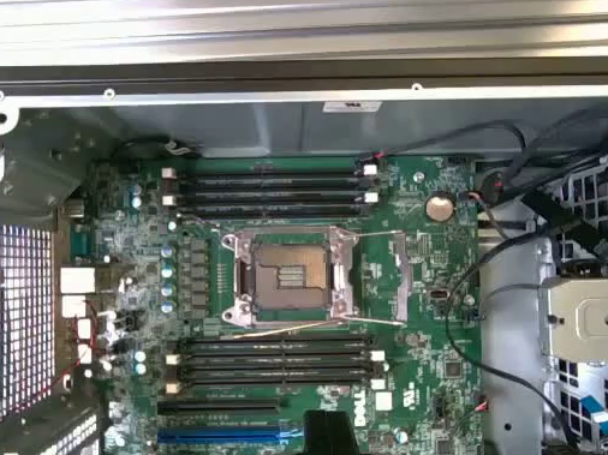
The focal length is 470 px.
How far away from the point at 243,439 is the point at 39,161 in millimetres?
233

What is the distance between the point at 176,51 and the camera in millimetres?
385

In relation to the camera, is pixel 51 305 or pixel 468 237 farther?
pixel 468 237

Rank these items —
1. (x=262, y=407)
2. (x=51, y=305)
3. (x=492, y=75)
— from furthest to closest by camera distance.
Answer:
(x=262, y=407), (x=51, y=305), (x=492, y=75)

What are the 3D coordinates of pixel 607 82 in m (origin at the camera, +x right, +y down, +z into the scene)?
(0.139, -0.067, 0.222)

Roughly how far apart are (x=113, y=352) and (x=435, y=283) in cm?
24.8

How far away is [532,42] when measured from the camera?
15.22 inches

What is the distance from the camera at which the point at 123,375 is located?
0.35m

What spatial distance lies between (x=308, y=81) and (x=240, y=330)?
20.5 cm

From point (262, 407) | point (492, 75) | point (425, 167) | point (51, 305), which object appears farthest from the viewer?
point (425, 167)

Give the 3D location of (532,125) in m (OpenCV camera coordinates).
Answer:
(0.132, -0.059, 0.277)

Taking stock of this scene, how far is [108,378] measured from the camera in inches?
13.74

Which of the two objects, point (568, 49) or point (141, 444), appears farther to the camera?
point (568, 49)

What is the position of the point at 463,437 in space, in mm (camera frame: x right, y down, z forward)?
(120, 159, 352)

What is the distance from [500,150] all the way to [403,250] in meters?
0.10

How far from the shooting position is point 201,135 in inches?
11.84

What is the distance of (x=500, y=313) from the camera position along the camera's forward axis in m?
0.37

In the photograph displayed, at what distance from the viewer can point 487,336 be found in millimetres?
369

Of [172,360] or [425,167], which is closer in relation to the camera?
[172,360]

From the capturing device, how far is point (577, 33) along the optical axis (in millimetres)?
387

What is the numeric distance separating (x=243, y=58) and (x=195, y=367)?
24.7cm

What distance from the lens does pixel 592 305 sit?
10.97 inches

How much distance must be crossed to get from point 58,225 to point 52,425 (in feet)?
0.44
